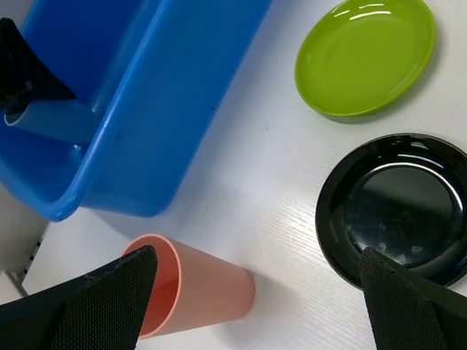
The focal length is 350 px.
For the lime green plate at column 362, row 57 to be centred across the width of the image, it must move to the left.
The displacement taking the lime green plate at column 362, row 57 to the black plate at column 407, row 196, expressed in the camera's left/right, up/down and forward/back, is 24 mm to the right, 155 mm down and 63 mm back.
